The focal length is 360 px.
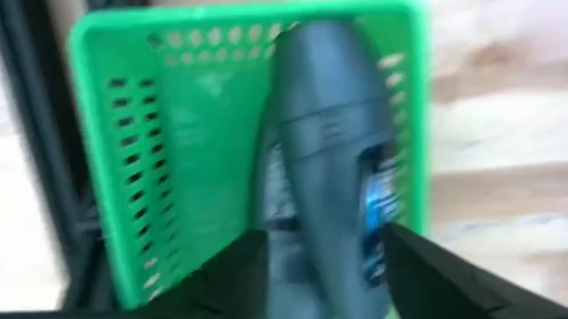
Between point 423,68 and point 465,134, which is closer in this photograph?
point 423,68

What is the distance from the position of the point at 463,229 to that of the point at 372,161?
93 mm

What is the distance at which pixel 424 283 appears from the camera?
0.251 feet

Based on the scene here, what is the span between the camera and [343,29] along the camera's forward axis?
0.120m

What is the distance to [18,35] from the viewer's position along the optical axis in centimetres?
17.3

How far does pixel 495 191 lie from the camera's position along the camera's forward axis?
6.96 inches

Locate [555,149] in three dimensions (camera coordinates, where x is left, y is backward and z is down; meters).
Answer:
(-0.130, -0.167, -0.005)

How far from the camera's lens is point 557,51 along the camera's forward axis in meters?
0.159

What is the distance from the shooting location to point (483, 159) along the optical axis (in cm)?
17.5

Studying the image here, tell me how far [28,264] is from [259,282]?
8.58 inches

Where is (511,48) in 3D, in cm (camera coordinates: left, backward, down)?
(-10.4, -16.3, -5.1)

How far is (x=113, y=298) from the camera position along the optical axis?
0.150 metres

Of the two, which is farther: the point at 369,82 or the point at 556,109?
the point at 556,109

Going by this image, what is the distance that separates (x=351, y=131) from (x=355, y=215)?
0.030 metres

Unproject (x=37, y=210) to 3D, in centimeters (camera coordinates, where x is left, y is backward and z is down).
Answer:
(15.0, -21.8, 3.1)

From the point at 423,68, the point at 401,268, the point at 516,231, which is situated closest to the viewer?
the point at 401,268

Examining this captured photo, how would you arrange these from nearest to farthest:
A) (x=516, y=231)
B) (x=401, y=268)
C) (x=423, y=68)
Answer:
(x=401, y=268), (x=423, y=68), (x=516, y=231)

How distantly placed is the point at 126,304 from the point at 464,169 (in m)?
0.167

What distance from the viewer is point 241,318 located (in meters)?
0.070

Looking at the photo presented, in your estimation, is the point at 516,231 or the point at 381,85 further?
the point at 516,231

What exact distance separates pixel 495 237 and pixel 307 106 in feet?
0.434

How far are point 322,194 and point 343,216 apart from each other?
11mm

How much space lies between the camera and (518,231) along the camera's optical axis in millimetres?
178
